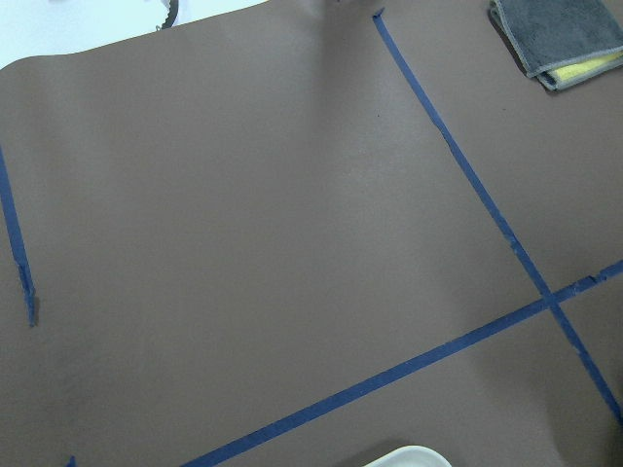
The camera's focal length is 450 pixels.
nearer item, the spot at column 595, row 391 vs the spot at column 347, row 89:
spot at column 595, row 391
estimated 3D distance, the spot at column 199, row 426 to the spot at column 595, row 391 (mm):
316
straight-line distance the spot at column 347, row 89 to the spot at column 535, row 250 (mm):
236
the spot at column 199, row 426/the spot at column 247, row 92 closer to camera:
spot at column 199, row 426
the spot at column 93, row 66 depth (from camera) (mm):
443
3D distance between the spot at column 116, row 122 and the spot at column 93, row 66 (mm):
70
